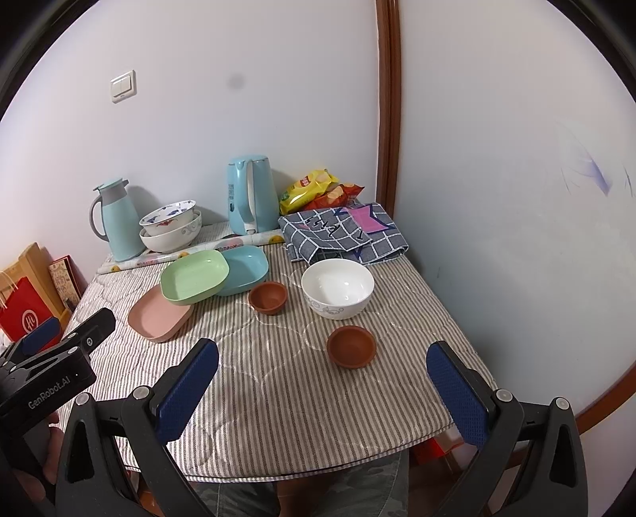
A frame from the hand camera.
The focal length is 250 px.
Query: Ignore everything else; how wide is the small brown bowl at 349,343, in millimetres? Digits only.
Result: 72
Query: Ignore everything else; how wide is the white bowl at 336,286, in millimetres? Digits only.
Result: 120
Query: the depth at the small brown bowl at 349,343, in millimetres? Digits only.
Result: 364
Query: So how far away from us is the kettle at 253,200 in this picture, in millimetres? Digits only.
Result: 573
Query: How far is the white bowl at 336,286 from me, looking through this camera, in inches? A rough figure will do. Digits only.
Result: 18
